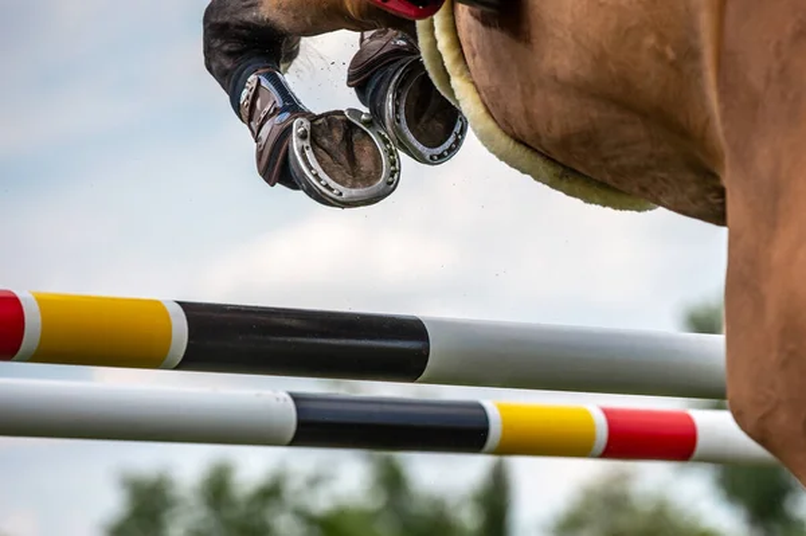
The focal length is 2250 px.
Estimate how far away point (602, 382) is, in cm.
258.8
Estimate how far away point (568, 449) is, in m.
2.81
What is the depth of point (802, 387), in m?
1.85
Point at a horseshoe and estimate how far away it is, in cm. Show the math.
Location: (325, 182)
Opposite edges: (289, 160), (399, 171)
Span in the image = √((399 - 289)² + (171 - 160)²) = 111 px
Actual span ≈ 13.0 cm
Depth = focal length × actual span / span in the image = 2250 × 13.0 / 111 = 263.5 cm
